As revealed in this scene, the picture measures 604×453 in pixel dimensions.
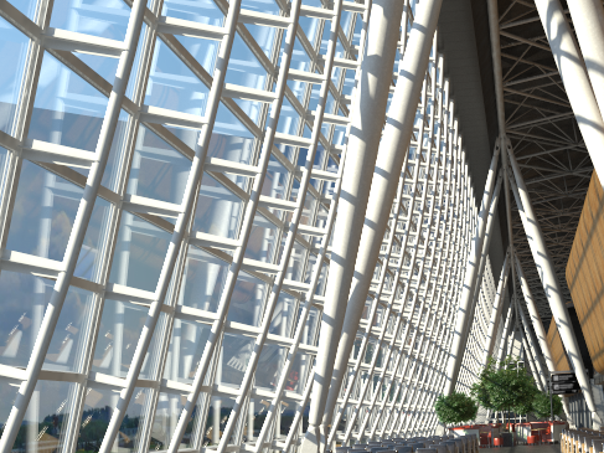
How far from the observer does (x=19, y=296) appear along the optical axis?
39.1 feet

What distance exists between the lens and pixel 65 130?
12442 mm

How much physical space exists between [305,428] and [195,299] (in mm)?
11125

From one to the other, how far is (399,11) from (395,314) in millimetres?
21125

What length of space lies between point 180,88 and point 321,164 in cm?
930

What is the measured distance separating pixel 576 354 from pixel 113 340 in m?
39.8

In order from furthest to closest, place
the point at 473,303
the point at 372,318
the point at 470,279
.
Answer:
the point at 473,303 → the point at 470,279 → the point at 372,318

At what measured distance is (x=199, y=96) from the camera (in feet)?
53.7

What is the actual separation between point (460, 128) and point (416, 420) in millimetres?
13334

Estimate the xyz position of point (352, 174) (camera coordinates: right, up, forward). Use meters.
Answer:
(0.93, 0.92, 20.13)

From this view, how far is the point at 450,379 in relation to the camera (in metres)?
52.2

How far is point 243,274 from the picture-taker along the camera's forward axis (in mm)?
20032

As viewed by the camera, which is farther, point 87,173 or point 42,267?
point 87,173

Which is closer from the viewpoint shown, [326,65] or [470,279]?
[326,65]

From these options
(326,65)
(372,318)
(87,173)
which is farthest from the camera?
(372,318)

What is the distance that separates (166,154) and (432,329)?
31.0 meters

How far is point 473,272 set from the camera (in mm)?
51703

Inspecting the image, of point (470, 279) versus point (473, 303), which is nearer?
point (470, 279)

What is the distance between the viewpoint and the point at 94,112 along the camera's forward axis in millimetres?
13104

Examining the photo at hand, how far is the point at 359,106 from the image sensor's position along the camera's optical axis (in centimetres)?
2010

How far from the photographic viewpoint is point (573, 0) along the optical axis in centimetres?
1935

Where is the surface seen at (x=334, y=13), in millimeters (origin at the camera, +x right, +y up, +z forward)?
(588, 3591, 19571)

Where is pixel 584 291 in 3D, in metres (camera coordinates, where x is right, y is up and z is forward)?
(10.72, -2.36, 40.93)
